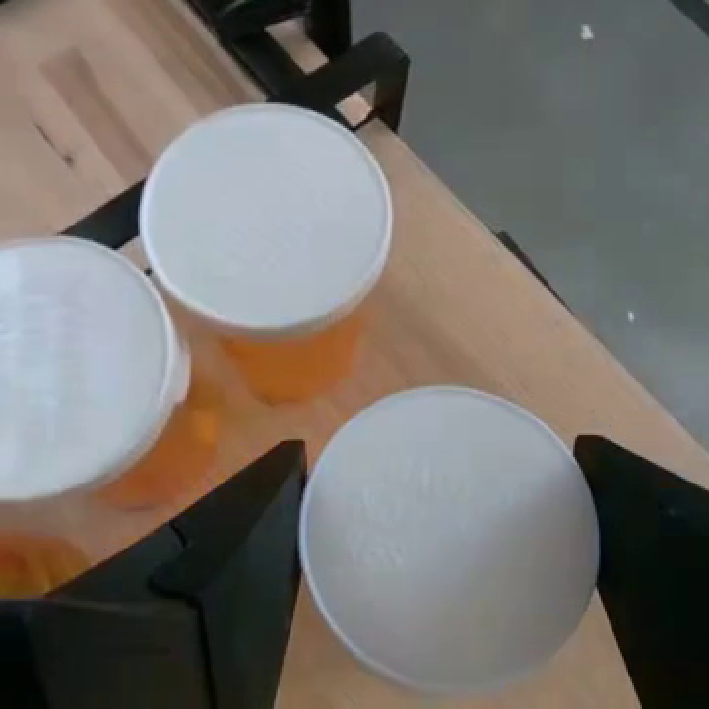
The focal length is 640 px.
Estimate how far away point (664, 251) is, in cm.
133.7
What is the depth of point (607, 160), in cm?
138.6
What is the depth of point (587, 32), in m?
1.48
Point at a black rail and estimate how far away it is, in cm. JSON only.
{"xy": [333, 71], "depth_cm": 16.6}
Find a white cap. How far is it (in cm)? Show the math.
Location: (448, 532)
Opposite edges: (300, 540), (599, 540)
Size in the image = 599 − 300 = 299 px
Actual size ≈ 4.3 cm
Depth = focal length × actual size / size in the image = 640 × 4.3 / 299 = 9.2 cm
